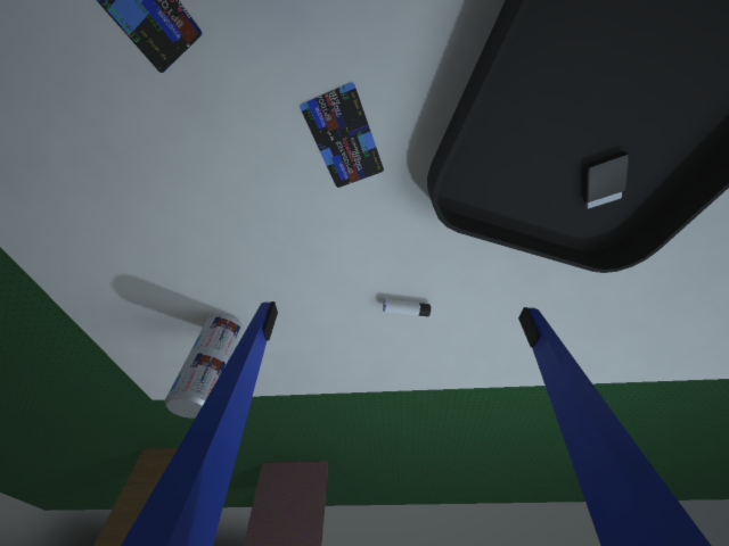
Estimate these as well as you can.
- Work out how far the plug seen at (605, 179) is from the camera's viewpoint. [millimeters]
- 317 millimeters.
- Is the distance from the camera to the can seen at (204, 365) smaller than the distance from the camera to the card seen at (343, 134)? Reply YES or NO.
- NO.
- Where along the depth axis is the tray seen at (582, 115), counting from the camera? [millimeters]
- 289 millimeters.
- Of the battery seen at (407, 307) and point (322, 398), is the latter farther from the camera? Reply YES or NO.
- YES.
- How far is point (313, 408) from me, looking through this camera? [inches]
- 91.8 inches.
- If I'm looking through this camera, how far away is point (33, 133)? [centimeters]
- 30.5 centimeters.
